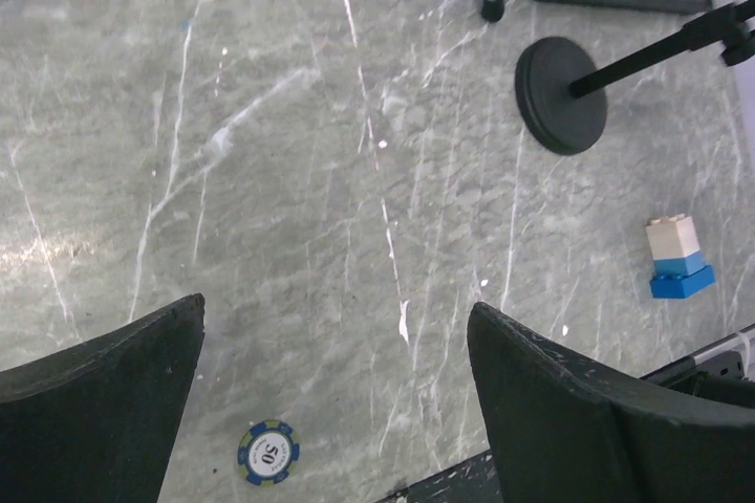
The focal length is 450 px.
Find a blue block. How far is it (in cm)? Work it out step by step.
Pixel: (670, 287)
Edge pixels: (651, 291), (714, 278)
Apparent span = √((714 - 651)² + (291 - 278)²) = 64 px
Real span ≈ 6.8 cm
Depth = focal length · real span / apparent span = 450 · 6.8 / 64 = 47.8 cm
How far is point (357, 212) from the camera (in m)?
0.332
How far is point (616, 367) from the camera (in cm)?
44.9
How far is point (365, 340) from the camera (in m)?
0.326
